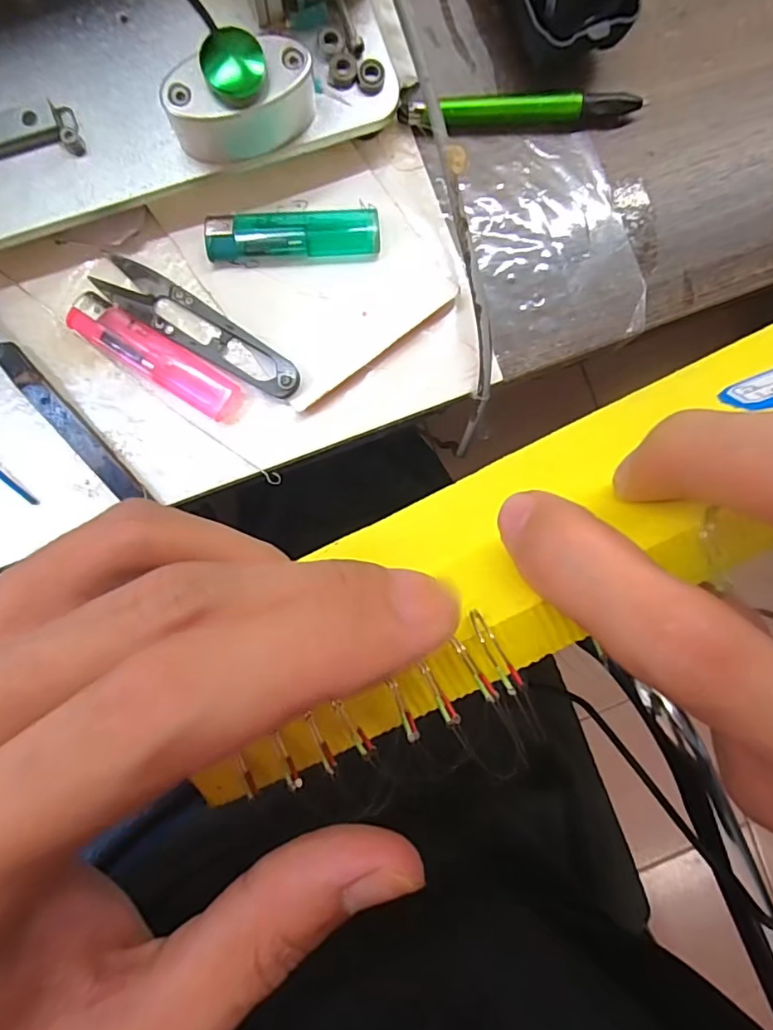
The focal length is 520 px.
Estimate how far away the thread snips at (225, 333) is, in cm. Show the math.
Edges: (93, 277), (291, 397)
Real size across the view ≈ 10.4 cm
Size in the image = √((291 − 93)² + (397 − 277)²) = 232 px
Distance = focal length × real size / size in the image = 520 × 10.4 / 232 = 23.3 cm
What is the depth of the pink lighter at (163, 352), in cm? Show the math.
Edges: (71, 306), (241, 411)
Real size across the view ≈ 9.1 cm
Size in the image = √((241 − 71)² + (411 − 306)²) = 200 px
Distance = focal length × real size / size in the image = 520 × 9.1 / 200 = 23.7 cm
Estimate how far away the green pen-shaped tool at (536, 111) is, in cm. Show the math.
Edges: (398, 116), (642, 107)
Real size across the view ≈ 11.4 cm
Size in the image = √((642 − 398)² + (116 − 107)²) = 244 px
Distance = focal length × real size / size in the image = 520 × 11.4 / 244 = 24.3 cm
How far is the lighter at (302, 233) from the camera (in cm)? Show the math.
Edges: (204, 240), (379, 235)
Real size across the view ≈ 8.0 cm
Size in the image = √((379 − 204)² + (240 − 235)²) = 175 px
Distance = focal length × real size / size in the image = 520 × 8.0 / 175 = 23.8 cm
